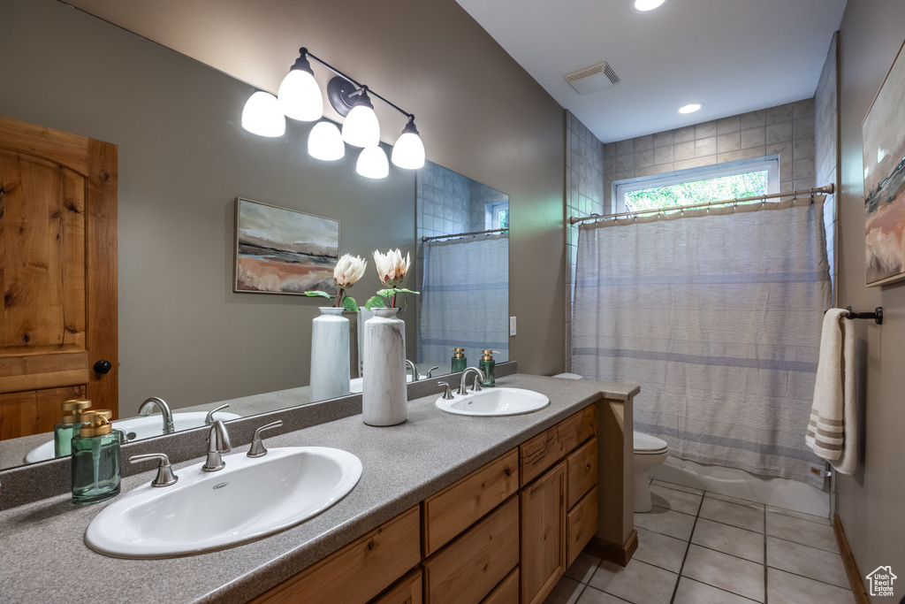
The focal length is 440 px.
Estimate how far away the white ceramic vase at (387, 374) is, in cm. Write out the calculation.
Opposite edges: (385, 307), (384, 426)
Actual span ≈ 36.0 cm
Apparent span = √((385 - 384)² + (426 - 307)²) = 119 px
Distance from the camera = focal length × actual span / apparent span = 440 × 36.0 / 119 = 133.1 cm
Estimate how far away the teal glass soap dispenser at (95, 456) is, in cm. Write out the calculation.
Opposite edges: (95, 410), (95, 502)
Actual span ≈ 16.8 cm
Apparent span = 502 - 410 = 92 px
Distance from the camera = focal length × actual span / apparent span = 440 × 16.8 / 92 = 80.3 cm
